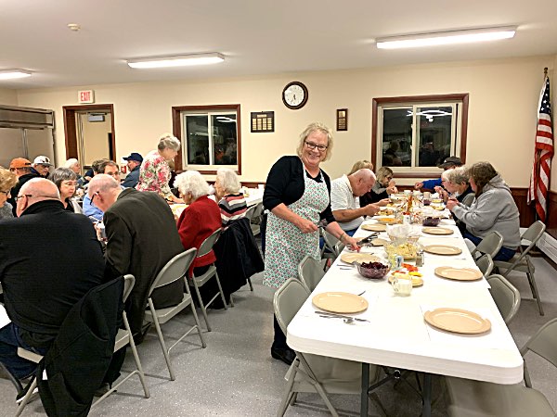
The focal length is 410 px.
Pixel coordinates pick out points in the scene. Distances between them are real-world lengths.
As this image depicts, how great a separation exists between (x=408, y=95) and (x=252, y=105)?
2457mm

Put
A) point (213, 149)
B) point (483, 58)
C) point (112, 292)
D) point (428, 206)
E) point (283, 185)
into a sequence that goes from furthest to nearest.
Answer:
point (213, 149), point (483, 58), point (428, 206), point (283, 185), point (112, 292)

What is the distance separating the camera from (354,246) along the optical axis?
2654 millimetres

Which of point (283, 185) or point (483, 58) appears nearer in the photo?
point (283, 185)

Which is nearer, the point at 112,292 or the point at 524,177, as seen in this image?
the point at 112,292

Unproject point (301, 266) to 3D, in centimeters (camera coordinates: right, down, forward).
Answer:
(13, 32, 229)

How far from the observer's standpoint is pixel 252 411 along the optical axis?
88.4 inches

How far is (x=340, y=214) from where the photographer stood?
377 cm

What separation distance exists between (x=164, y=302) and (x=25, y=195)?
3.45 ft

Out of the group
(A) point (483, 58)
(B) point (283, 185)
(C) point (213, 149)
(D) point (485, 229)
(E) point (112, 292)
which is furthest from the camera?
(C) point (213, 149)

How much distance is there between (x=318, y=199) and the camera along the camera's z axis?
2600mm

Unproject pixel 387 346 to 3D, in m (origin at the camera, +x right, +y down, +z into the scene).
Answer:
(0.37, 0.47, 1.41)

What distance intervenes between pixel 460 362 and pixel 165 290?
6.15ft

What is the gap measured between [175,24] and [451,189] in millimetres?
3591

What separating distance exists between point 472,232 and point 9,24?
484cm

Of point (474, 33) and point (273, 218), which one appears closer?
point (273, 218)

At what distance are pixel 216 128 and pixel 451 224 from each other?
4672mm

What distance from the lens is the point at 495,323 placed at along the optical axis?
1572mm

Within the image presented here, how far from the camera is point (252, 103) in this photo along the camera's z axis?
6723mm

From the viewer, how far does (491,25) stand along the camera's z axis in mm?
4047

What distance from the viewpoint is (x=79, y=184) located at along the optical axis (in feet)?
19.1

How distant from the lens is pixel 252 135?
269 inches

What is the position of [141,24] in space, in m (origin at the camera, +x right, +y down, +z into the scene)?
(-1.31, -1.76, 3.91)
